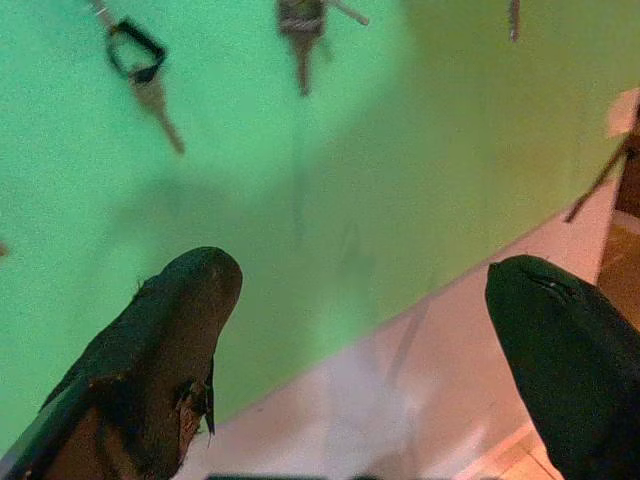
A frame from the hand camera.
**Question:** Checking: how far is pixel (307, 283) from my camera right now? In inches, please. A rough figure will do.
**Answer:** 12

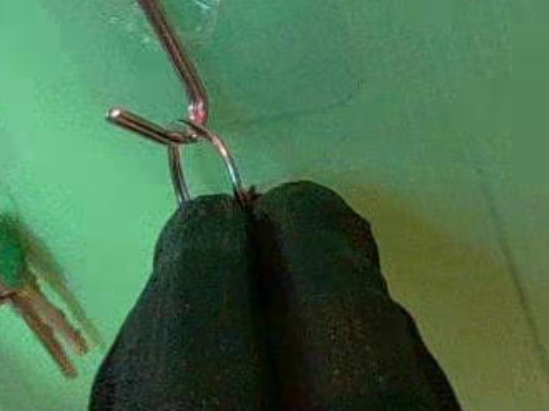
**Question:** Checking: how far is pixel (498, 257) from my camera right now? In inches, please. A rough figure will do.
**Answer:** 4

